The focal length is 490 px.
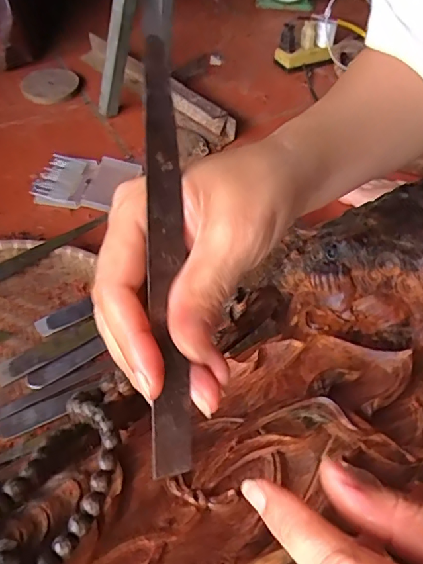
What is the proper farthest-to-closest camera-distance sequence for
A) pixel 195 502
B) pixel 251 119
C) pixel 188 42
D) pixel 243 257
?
1. pixel 188 42
2. pixel 251 119
3. pixel 195 502
4. pixel 243 257

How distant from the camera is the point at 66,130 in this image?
77.3cm

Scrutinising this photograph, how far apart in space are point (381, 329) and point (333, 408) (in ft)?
0.304

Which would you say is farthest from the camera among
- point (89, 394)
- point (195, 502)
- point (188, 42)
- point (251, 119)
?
point (188, 42)

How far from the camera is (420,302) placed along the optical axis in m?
0.315

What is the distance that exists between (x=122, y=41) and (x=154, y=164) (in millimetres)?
613

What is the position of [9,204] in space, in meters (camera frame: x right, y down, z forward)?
(-0.277, -0.106, 0.649)

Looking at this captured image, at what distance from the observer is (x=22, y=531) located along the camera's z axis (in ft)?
0.672

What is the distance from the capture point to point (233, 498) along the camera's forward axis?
224mm

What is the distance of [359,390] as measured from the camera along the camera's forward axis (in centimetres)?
29.0

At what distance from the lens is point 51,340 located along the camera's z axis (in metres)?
0.506

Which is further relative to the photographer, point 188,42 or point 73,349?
point 188,42

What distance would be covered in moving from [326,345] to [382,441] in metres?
0.068

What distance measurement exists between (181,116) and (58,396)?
476mm

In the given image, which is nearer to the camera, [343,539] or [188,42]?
[343,539]

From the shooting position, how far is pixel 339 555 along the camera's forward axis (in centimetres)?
15.0

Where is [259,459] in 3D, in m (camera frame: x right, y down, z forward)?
(0.023, 0.087, 0.244)

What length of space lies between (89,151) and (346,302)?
0.563m

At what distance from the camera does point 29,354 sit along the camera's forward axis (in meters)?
0.496

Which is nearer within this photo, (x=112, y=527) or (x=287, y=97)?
(x=112, y=527)

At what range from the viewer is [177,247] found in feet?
0.642

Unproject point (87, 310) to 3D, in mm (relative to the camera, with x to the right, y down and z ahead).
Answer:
(-135, 31, 522)

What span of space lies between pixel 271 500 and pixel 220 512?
0.055m
